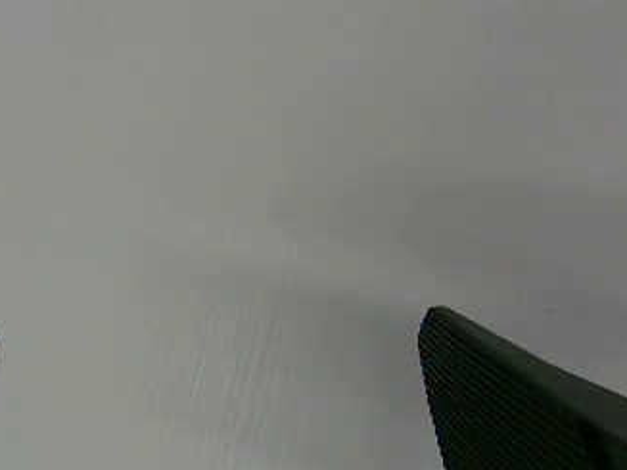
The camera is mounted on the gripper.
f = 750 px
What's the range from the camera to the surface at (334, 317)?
Close to 31.9 centimetres.
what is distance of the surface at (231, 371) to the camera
It's roughly 32.9 centimetres from the lens.
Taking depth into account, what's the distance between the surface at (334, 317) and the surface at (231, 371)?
Somewhere around 5.3 centimetres.
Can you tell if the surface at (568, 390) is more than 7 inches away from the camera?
nope
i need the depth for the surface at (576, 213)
Roughly 29.8 centimetres from the viewpoint.
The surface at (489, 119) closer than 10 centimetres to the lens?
nope
